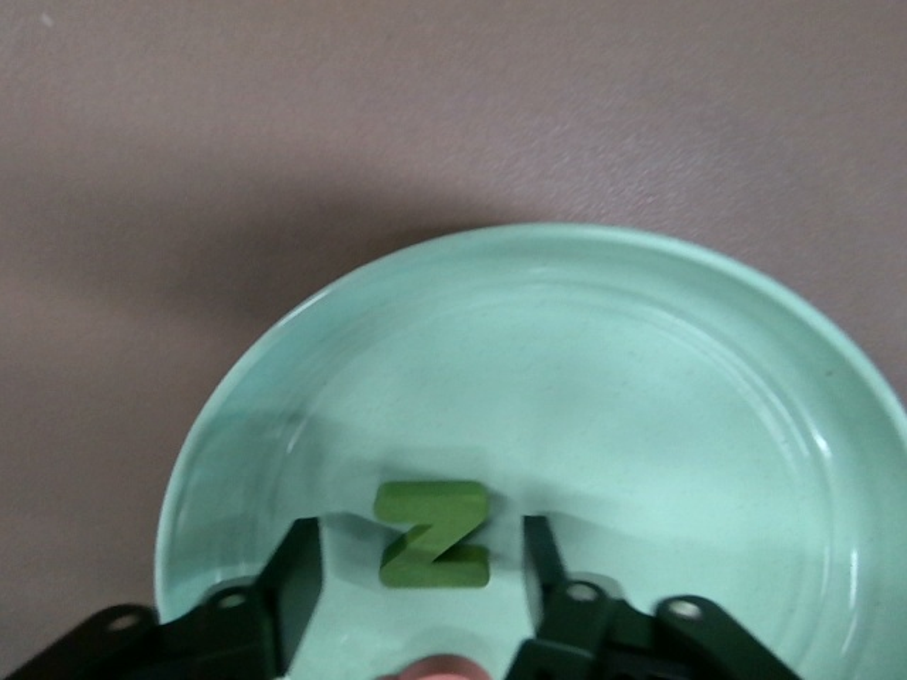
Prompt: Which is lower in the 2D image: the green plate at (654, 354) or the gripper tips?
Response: The gripper tips.

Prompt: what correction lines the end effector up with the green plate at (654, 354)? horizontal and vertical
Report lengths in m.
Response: Right 0.06 m and up 0.06 m.

